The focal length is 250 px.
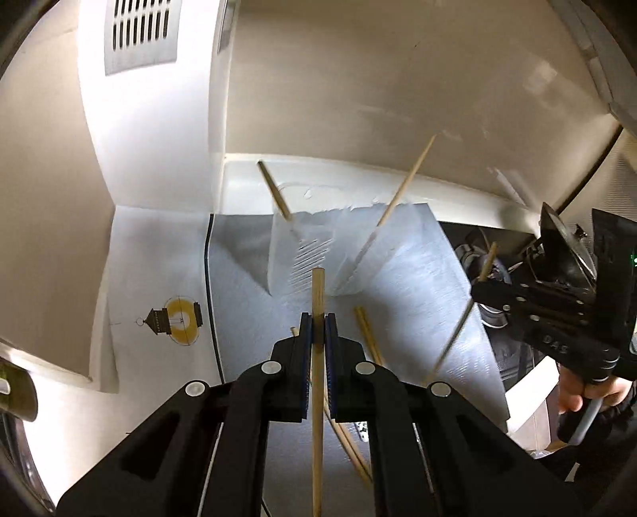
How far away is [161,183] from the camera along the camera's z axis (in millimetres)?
234

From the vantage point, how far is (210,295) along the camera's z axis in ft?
0.947

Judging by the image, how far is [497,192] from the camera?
0.592 meters

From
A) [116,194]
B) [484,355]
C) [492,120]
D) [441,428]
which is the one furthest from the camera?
[492,120]

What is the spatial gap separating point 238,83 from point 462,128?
439 millimetres

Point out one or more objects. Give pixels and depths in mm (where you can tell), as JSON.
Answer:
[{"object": "pale chopstick", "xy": [318, 398], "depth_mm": 115}, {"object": "clear plastic holder", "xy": [306, 245]}]

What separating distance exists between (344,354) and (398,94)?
41.1 cm

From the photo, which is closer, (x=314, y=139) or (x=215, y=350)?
(x=215, y=350)

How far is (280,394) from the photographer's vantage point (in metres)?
0.070

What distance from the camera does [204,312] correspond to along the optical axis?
27.2cm

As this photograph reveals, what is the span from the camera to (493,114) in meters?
0.356

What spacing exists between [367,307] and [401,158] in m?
0.318

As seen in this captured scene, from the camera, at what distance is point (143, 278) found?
0.244 metres

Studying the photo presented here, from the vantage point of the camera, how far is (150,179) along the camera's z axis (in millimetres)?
223

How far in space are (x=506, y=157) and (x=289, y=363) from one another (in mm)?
710

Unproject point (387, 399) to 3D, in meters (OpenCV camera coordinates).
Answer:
(0.020, 0.041, 0.061)

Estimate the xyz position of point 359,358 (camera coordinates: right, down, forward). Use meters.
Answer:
(0.016, 0.038, 0.088)
